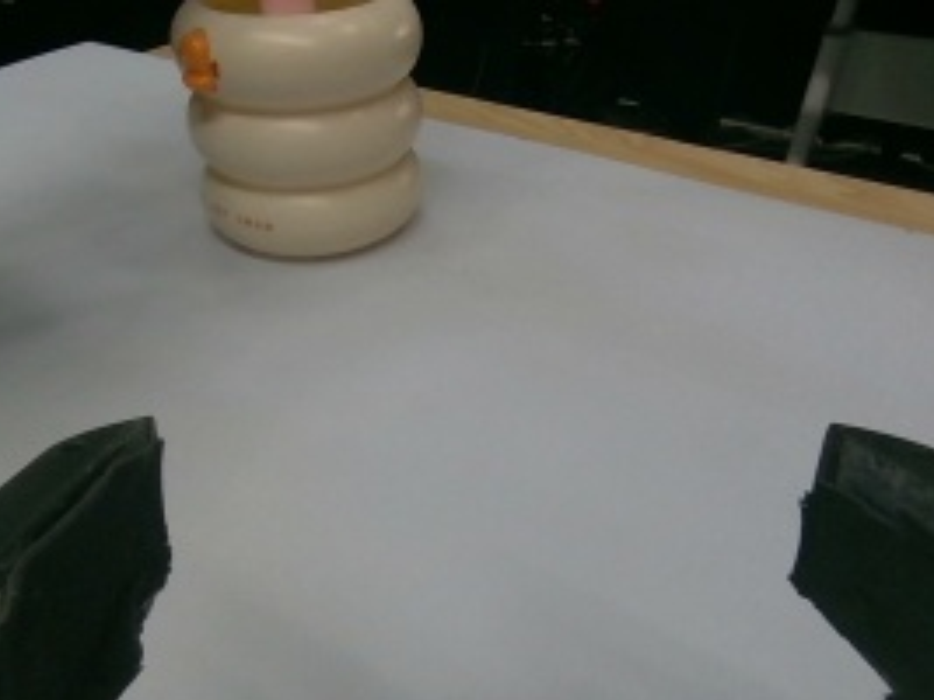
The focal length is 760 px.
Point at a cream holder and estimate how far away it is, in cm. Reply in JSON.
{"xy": [306, 103], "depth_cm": 29.0}
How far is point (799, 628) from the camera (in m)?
0.194
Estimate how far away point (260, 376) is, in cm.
27.8
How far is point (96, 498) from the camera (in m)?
0.075
